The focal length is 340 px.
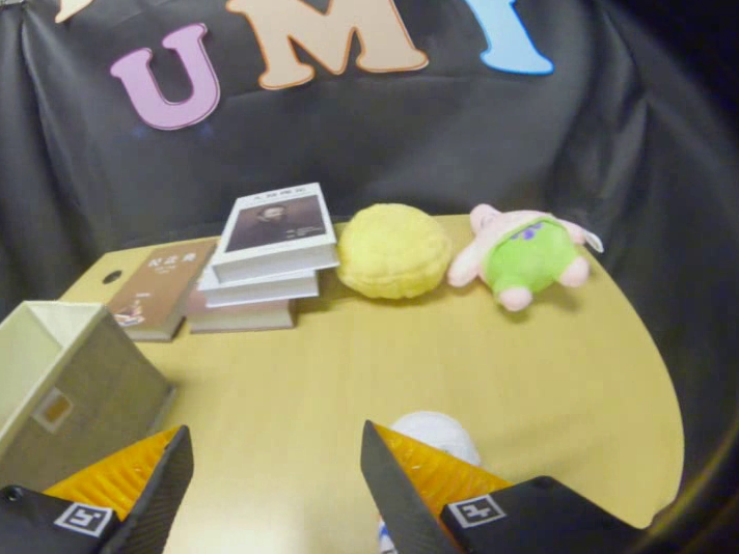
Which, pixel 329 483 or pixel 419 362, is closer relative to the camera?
pixel 329 483

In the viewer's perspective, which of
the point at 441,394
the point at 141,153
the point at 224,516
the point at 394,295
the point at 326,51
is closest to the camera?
the point at 224,516

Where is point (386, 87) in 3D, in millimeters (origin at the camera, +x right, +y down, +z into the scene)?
(67, -459, 622)

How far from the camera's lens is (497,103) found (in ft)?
2.021

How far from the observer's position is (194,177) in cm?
74.4

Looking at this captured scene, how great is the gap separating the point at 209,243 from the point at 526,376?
1.964 ft

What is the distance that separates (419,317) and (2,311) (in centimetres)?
101.7

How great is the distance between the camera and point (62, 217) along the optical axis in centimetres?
67.8

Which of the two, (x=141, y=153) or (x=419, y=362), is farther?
(x=141, y=153)

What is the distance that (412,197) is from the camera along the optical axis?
0.786 metres

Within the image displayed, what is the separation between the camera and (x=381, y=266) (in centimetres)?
44.0

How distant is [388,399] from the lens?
34.6 centimetres

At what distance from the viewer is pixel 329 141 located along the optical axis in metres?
0.707

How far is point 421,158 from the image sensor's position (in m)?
0.726

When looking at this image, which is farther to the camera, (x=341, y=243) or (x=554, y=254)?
(x=341, y=243)

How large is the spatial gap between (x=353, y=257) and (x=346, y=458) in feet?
0.933

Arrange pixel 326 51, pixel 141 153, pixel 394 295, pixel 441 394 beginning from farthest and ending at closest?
pixel 141 153
pixel 326 51
pixel 394 295
pixel 441 394

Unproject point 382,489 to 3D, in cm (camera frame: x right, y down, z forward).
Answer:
(1.1, 9.1, 10.7)

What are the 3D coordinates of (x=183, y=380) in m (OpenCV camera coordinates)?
(-0.237, 0.155, 0.375)

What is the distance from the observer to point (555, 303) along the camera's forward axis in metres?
0.445

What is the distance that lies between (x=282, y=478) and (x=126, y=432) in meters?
0.188

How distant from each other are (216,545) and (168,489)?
24.3 cm

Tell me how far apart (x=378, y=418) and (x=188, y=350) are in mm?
289
